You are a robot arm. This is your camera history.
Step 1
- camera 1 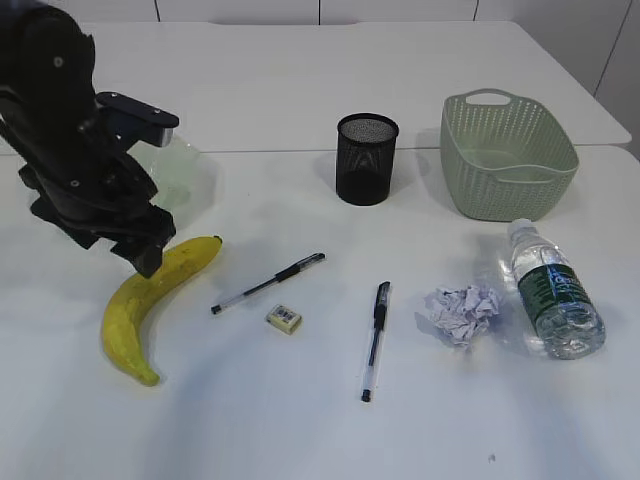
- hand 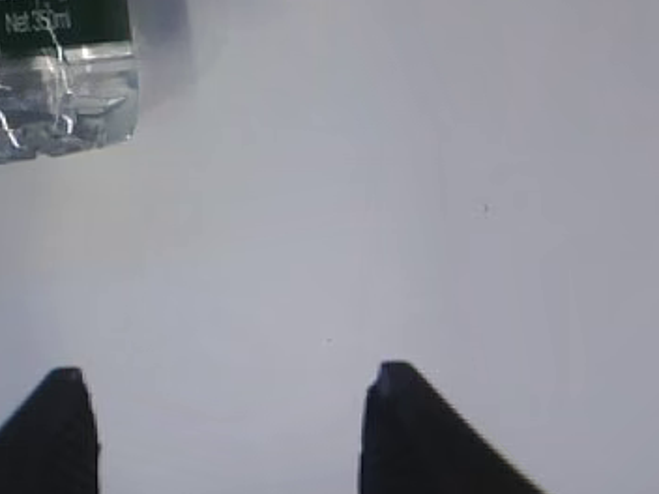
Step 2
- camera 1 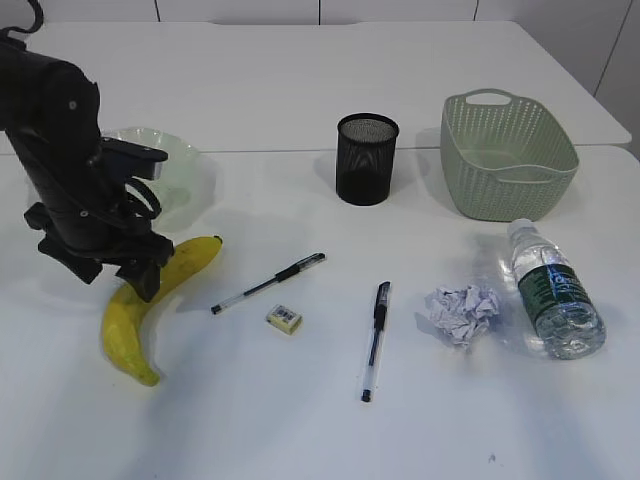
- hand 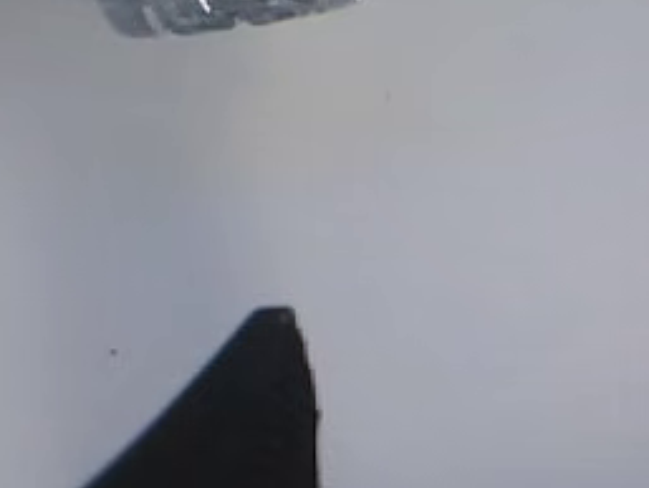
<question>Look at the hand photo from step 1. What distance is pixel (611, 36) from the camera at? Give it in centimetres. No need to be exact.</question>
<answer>Approx. 31 cm.</answer>
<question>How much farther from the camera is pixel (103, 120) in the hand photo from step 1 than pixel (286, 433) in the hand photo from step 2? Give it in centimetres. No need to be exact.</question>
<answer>14 cm.</answer>
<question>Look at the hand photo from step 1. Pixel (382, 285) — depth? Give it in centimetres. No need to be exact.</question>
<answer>Approx. 32 cm.</answer>
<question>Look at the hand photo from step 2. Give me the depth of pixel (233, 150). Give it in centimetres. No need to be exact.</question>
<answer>Approx. 31 cm.</answer>
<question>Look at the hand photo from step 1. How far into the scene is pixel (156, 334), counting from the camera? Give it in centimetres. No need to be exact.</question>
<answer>Approx. 31 cm.</answer>
